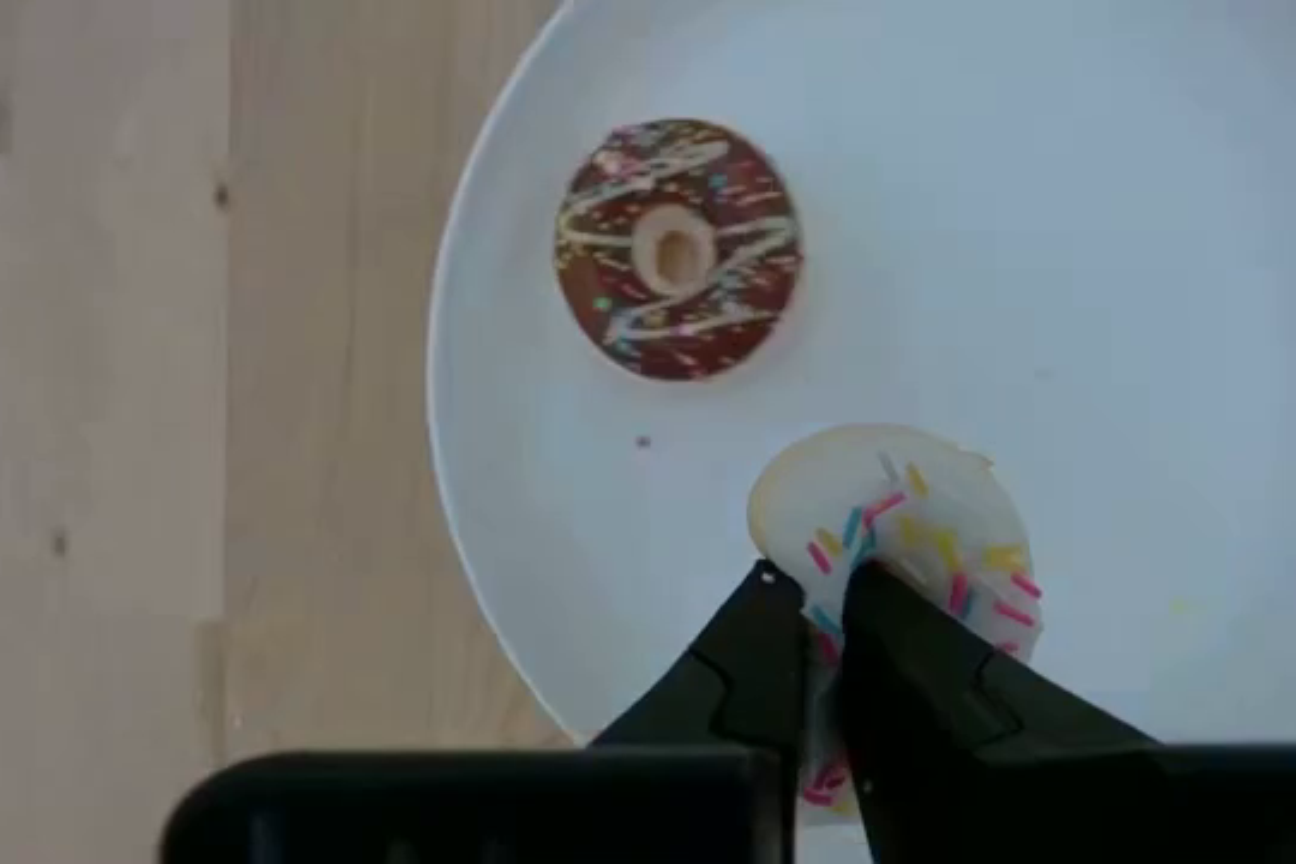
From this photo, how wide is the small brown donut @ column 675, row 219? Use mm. The small brown donut @ column 675, row 219 has a width of 44mm.
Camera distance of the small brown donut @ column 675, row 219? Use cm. In this image, the depth of the small brown donut @ column 675, row 219 is roughly 13.9cm.
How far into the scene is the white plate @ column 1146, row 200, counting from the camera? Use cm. The white plate @ column 1146, row 200 has a depth from the camera of 14.8cm.
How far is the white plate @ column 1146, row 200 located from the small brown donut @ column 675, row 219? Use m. Taking depth into account, the white plate @ column 1146, row 200 and the small brown donut @ column 675, row 219 are 0.090m apart.
